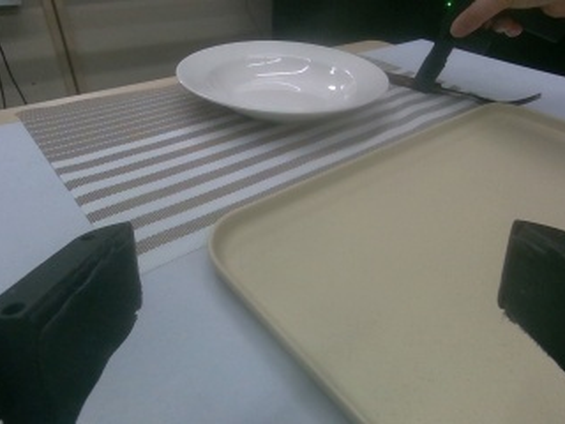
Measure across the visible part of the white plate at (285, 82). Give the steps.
Physical size ~ 20.1 cm
Opposite edges: (180, 81), (387, 81)
Size in pixels = 387 - 180 = 207 px
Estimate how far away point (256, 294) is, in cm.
20.3
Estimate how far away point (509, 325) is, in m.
0.195
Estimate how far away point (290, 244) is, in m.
0.234
